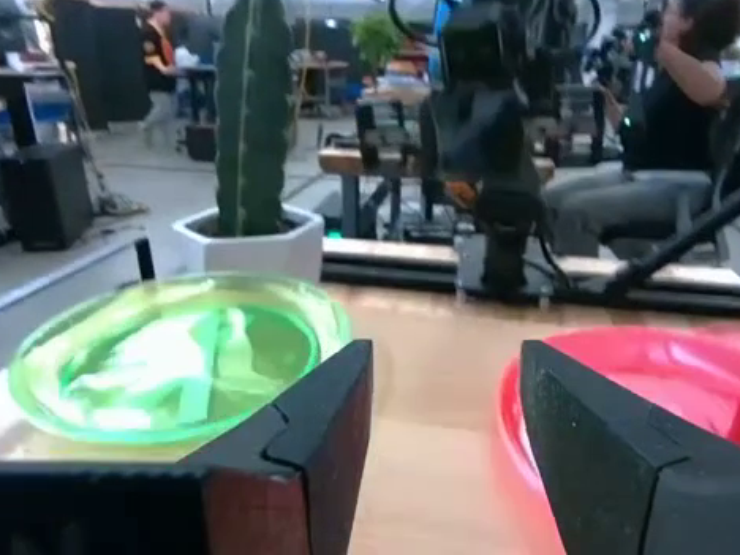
Does the green plate located at (176, 358) lie closer than 40 cm to the tips of the claw? True or false?
Answer: True
